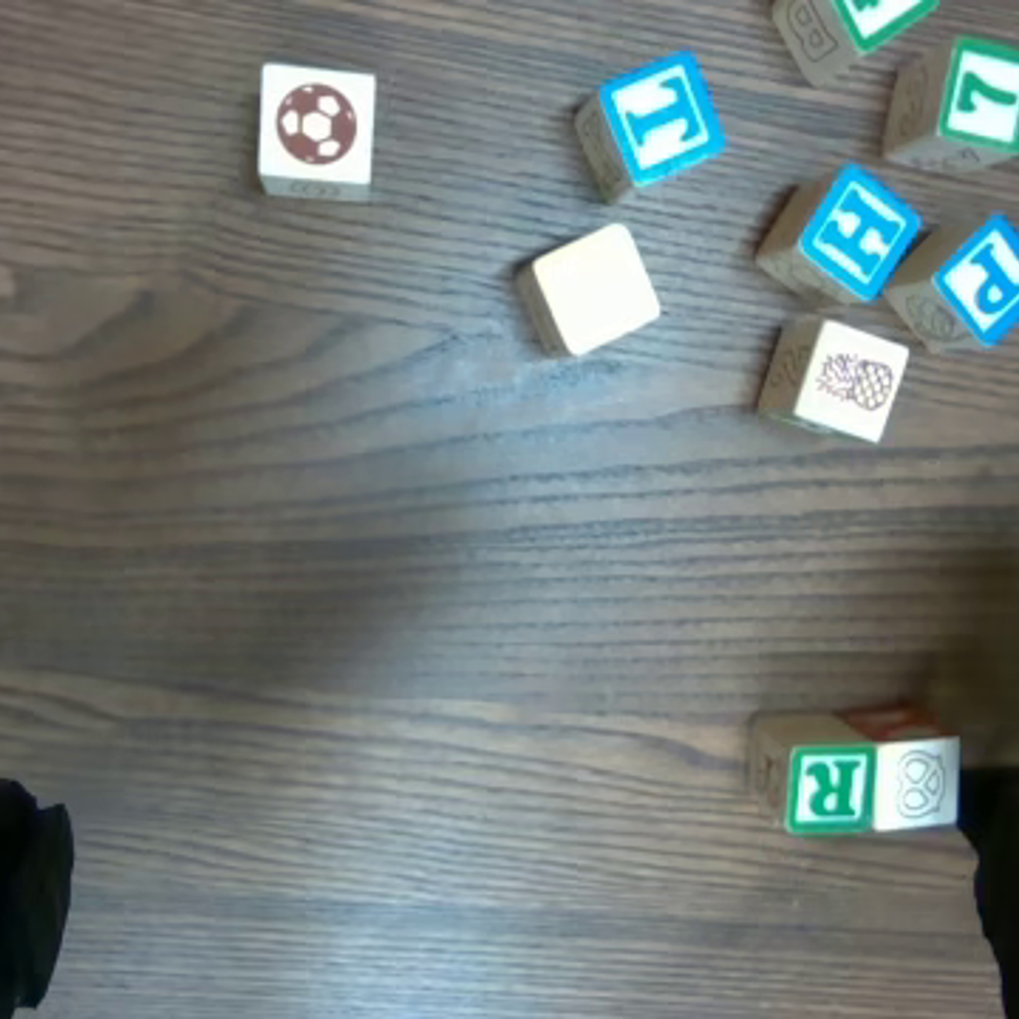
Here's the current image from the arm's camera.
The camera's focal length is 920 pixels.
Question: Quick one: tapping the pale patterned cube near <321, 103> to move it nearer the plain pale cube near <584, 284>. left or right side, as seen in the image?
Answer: left

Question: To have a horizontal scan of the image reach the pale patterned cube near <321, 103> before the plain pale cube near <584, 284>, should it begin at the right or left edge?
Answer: left

